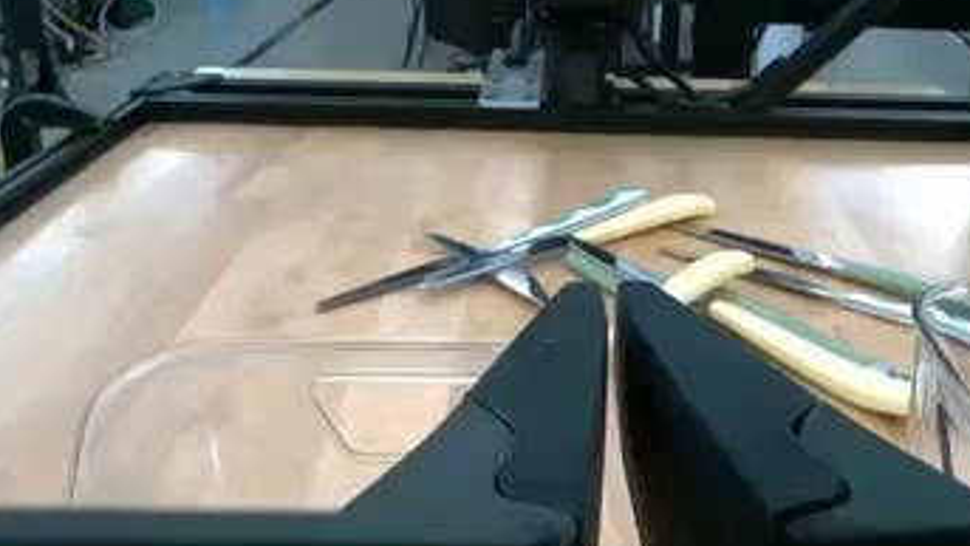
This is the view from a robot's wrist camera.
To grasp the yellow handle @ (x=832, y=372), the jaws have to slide right.
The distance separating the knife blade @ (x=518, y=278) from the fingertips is 41 centimeters.
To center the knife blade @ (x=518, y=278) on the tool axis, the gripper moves 1 centimeter left and 17 centimeters down.
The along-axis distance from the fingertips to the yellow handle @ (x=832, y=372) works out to 27 centimeters.
